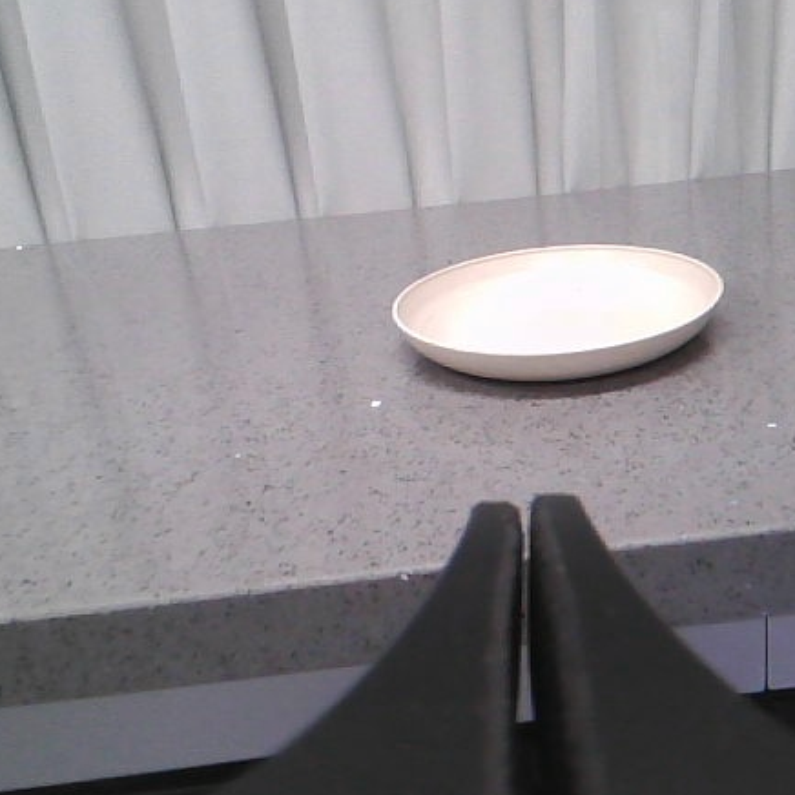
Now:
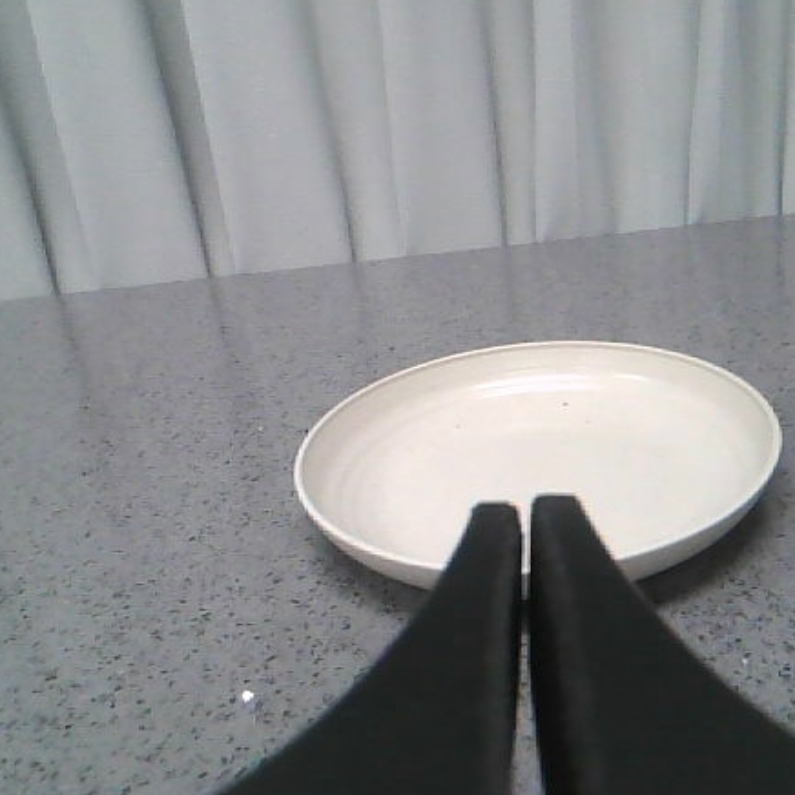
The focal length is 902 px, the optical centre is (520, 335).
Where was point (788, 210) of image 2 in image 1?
[773, 168]
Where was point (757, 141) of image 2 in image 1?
[748, 110]
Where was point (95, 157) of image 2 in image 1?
[213, 120]
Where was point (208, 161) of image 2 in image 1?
[301, 124]
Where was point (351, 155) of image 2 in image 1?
[414, 120]
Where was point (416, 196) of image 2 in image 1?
[466, 153]
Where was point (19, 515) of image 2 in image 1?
[197, 352]
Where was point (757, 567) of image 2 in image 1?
[699, 368]
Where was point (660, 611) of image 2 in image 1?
[633, 388]
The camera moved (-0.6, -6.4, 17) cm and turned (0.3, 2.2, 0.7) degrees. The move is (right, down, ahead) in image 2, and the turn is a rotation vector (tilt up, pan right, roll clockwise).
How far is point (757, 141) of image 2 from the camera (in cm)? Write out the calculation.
In image 1: (748, 110)
Lens distortion: small
With the camera's turn undone = (748, 110) rotated by (-0.3, -2.2, -0.7) degrees = (709, 114)
Disparity in x = 709 − 757 = -48 px
Pixels from centre = 709 − 520 = 189 px
Depth = (focal length × move right − pixels from centre × move ahead) / disparity = (902 × (-0.6) − 189 × 17) / (-48) = (-541.2 − 3213) / (-48) = -3754.2 / (-48) = 78.2 cm
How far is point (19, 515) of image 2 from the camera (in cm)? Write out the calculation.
In image 1: (197, 352)
Lens distortion: small
With the camera's turn undone = (197, 352) rotated by (-0.3, -2.2, -0.7) degrees = (158, 361)
Disparity in y = 361 − 515 = -154 px
Pixels from centre = 361 − 335 = 26 px
Depth = (focal length × move down − pixels from centre × move ahead) / disparity = (902 × (-6.4) − 26 × 17) / (-154) = (-5772.8 − 442) / (-154) = -6214.8 / (-154) = 40.4 cm
